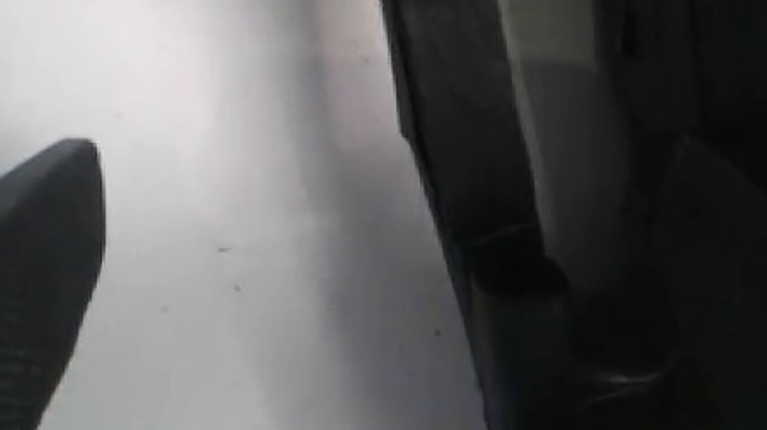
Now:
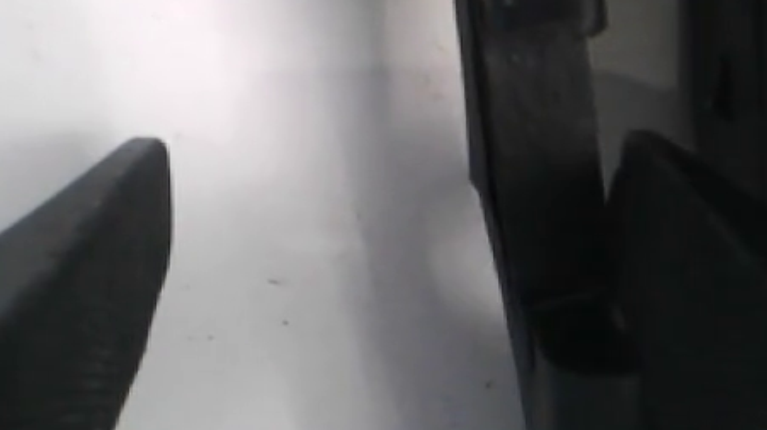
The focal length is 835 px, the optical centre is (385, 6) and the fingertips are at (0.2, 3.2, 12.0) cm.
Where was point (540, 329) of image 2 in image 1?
[473, 264]
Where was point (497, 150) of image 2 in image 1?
[420, 96]
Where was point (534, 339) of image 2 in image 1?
[470, 274]
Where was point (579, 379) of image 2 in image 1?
[512, 305]
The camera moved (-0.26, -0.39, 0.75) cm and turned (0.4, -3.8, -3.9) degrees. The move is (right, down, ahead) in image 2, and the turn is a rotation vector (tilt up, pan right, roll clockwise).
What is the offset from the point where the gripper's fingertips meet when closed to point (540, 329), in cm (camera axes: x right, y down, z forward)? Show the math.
In image 1: (473, 264)
Lens distortion: small
Corrected for the turn = (473, 264) rotated by (-0.4, 3.8, 3.9) degrees = (511, 280)
Shift in y = 280 - 329 = -49 px
Pixels from centre = 280 - 6 = 274 px
Depth = (focal length × move down - pixels from centre × move ahead) / shift = (835 × (-0.39) - 274 × 0.75) / (-49) = (-325.65 - 205.5) / (-49) = -531.15 / (-49) = 10.8 cm
Right of the camera = (x - centre x) × depth / focal length = (540 - 385) × 10.8 / 835 = 2.0 cm
Down from the camera = (y - centre y) × depth / focal length = (329 - 6) × 10.8 / 835 = 4.2 cm
From the fingertips = (right, down, depth) - fingertips = (2.0, 4.2, 10.8) - (0.2, 3.2, 12.0) = (1.8, 1.0, -1.2) cm
Between the fingers? yes
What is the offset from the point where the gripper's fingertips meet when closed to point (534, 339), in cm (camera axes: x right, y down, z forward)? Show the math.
In image 1: (470, 274)
Lens distortion: small
Corrected for the turn = (470, 274) rotated by (-0.4, 3.8, 3.9) degrees = (508, 290)
Shift in y = 290 - 339 = -49 px
Pixels from centre = 290 - 6 = 284 px
Depth = (focal length × move down - pixels from centre × move ahead) / shift = (835 × (-0.39) - 284 × 0.75) / (-49) = (-325.65 - 213) / (-49) = -538.65 / (-49) = 11.0 cm
Right of the camera = (x - centre x) × depth / focal length = (534 - 385) × 11.0 / 835 = 2.0 cm
Down from the camera = (y - centre y) × depth / focal length = (339 - 6) × 11.0 / 835 = 4.4 cm
From the fingertips = (right, down, depth) - fingertips = (2.0, 4.4, 11.0) - (0.2, 3.2, 12.0) = (1.8, 1.2, -1.0) cm
Between the fingers? yes
